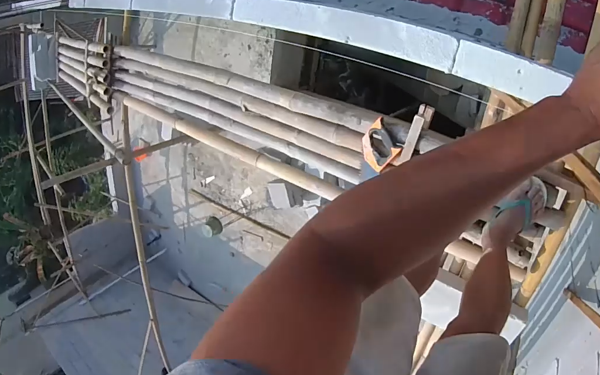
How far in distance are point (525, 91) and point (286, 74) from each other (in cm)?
219.9

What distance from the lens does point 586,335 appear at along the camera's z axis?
2.727 feet

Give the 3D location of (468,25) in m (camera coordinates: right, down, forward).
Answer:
(0.657, -0.668, 1.240)

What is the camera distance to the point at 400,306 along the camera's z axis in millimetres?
607

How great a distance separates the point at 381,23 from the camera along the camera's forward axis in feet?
2.136

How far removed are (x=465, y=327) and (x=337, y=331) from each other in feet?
1.665

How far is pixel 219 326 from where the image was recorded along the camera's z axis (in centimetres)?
20.6

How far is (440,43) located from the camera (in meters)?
0.603

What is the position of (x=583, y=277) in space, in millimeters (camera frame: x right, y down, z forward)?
(1128, 374, 1094)

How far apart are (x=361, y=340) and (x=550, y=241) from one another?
2.360 feet

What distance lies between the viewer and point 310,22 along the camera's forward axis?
0.739 m

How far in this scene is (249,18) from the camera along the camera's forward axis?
0.844 m

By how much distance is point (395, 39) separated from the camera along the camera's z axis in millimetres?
646

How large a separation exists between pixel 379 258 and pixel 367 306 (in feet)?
1.226

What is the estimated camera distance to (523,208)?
0.824m

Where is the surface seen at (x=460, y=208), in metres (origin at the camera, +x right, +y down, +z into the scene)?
(0.119, 0.016, 0.251)

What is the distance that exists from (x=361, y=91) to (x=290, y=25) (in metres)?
5.107
